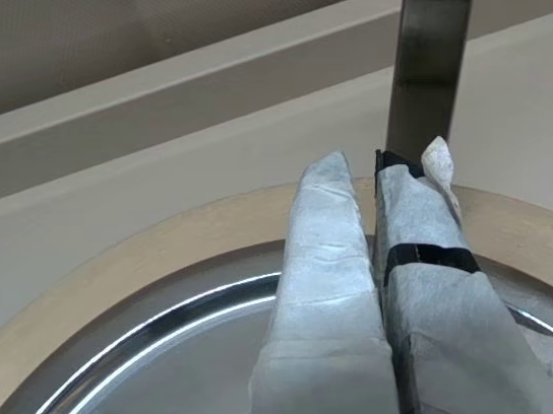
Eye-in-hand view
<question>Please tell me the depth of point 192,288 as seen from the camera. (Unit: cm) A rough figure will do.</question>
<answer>22 cm</answer>
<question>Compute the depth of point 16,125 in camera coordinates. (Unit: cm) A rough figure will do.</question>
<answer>24 cm</answer>
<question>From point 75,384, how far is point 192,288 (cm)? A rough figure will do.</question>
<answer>5 cm</answer>
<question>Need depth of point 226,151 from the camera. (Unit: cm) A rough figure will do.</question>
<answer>26 cm</answer>
